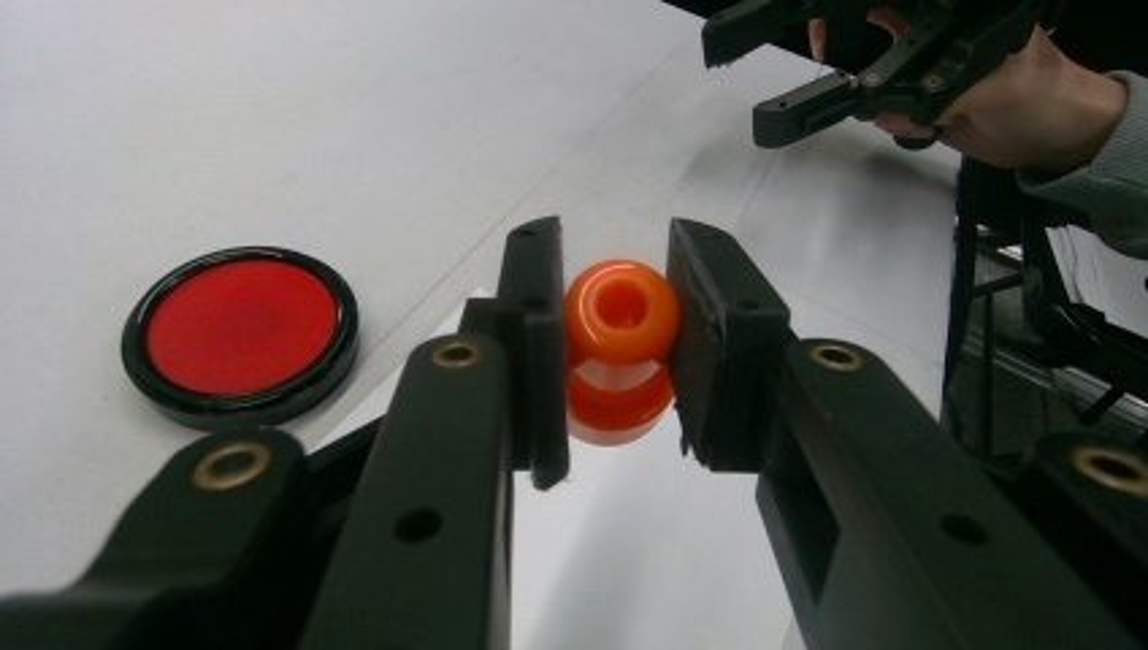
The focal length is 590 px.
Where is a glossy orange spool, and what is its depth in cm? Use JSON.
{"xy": [624, 318], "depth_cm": 10.4}
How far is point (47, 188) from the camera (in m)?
0.223
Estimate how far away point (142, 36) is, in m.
0.293
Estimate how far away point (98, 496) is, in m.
0.160
